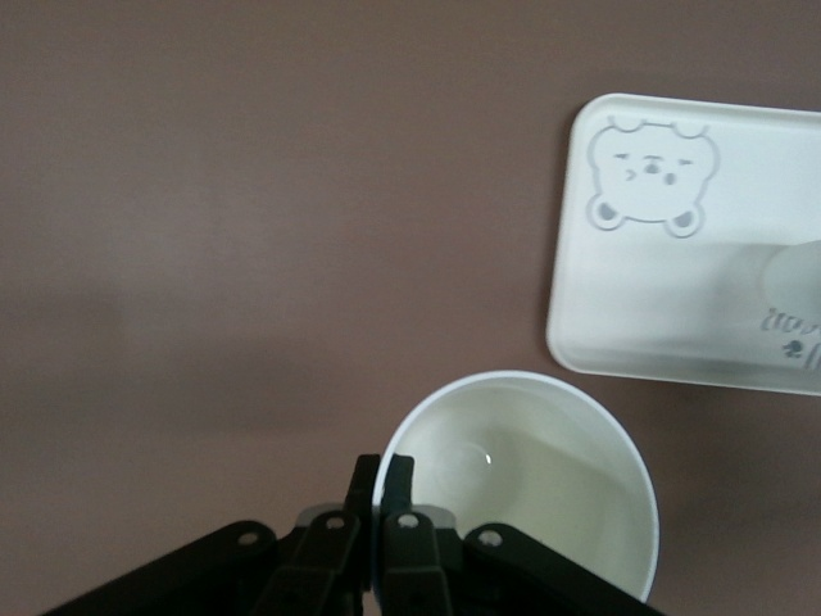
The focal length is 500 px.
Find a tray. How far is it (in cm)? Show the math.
Pixel: (688, 193)
Edges: (681, 381), (708, 103)
Apparent size = sqrt((708 - 681)^2 + (381 - 103)^2) = 279 px
True size: about 22.3 cm
Depth = focal length * true size / apparent size = 500 * 22.3 / 279 = 40.0 cm
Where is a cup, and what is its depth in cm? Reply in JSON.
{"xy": [515, 448], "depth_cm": 20.2}
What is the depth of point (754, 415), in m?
0.419
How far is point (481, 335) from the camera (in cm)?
41.6
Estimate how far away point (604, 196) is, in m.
0.398
